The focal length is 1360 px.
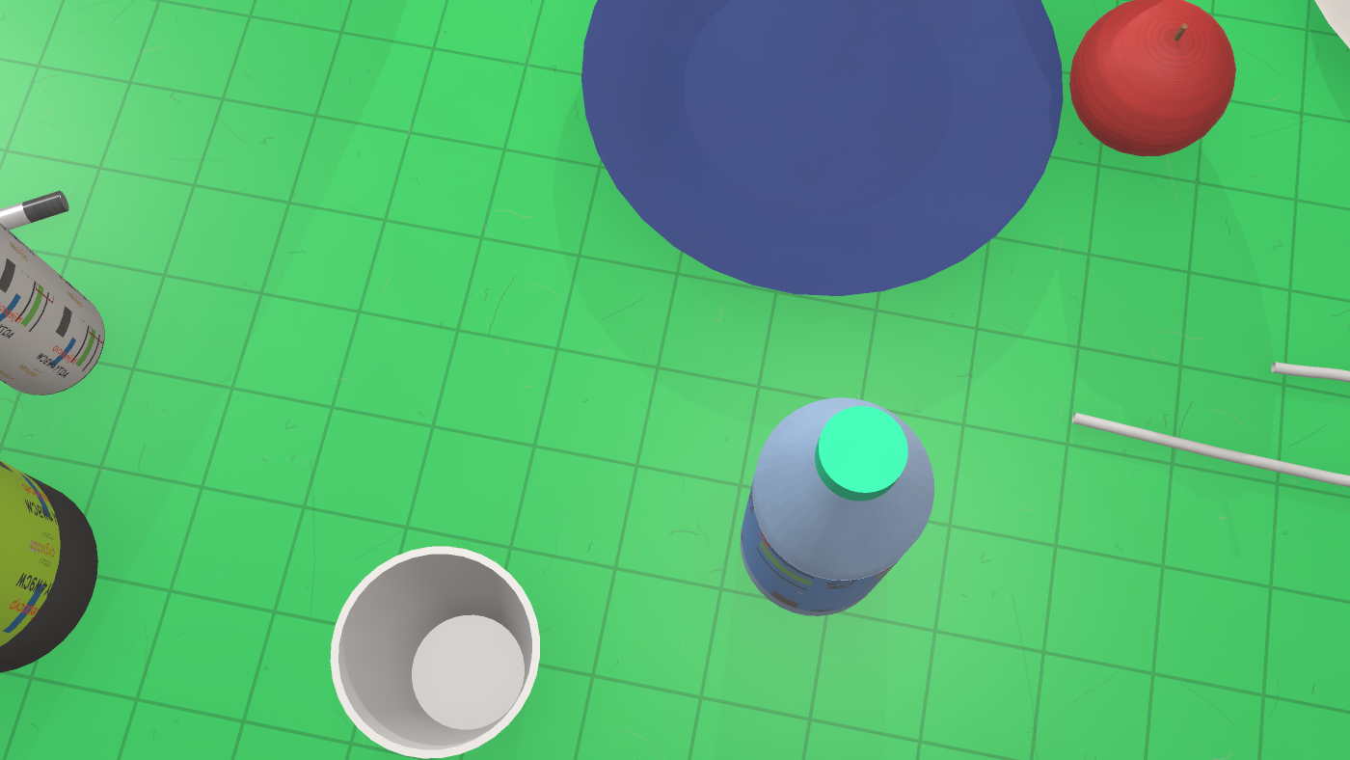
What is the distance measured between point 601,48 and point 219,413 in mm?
253

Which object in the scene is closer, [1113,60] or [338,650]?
[338,650]

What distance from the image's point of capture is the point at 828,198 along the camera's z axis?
664 millimetres

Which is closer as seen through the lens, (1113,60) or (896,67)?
(1113,60)

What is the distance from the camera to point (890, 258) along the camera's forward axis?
64.1 centimetres

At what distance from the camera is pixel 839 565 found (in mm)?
494

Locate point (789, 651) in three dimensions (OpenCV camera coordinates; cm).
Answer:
(5.1, 12.0, 60.3)

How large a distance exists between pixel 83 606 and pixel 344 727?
0.129 metres

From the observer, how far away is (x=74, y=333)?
61.1 cm

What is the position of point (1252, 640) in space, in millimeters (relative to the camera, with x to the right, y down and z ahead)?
(256, 116, 605)

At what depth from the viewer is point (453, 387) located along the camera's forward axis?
639 millimetres

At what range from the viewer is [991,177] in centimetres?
65.5

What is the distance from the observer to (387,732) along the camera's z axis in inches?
20.30

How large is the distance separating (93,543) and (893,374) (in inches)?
14.68

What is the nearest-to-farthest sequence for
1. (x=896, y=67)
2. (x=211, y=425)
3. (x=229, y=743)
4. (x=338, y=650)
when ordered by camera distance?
(x=338, y=650) < (x=229, y=743) < (x=211, y=425) < (x=896, y=67)

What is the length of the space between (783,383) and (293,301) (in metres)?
0.237

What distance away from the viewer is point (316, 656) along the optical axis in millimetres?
602
